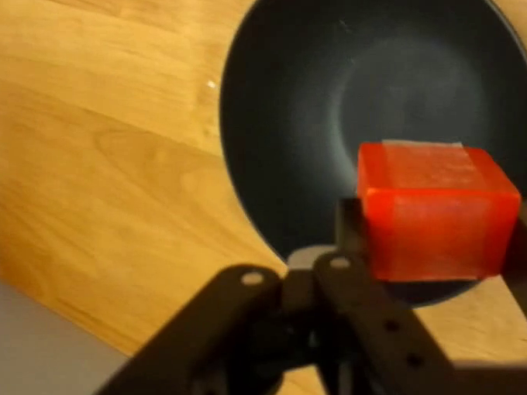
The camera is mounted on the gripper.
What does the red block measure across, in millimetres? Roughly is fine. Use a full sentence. The physical width of the red block comes out to 42 mm.
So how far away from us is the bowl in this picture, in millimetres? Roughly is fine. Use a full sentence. In this image, the depth of the bowl is roughly 309 mm.
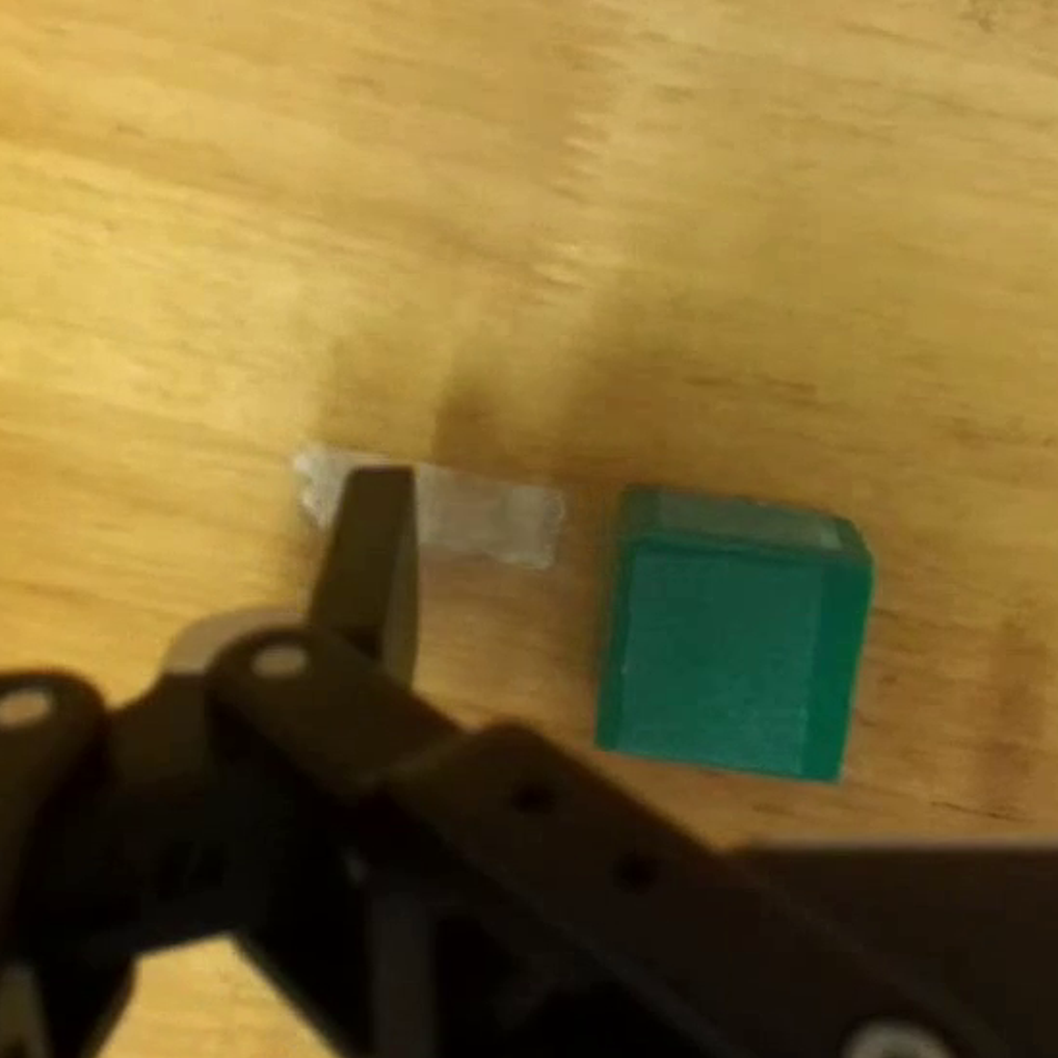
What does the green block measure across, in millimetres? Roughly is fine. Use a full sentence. The physical width of the green block comes out to 34 mm.
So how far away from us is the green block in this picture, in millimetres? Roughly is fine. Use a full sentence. In this image, the depth of the green block is roughly 186 mm.
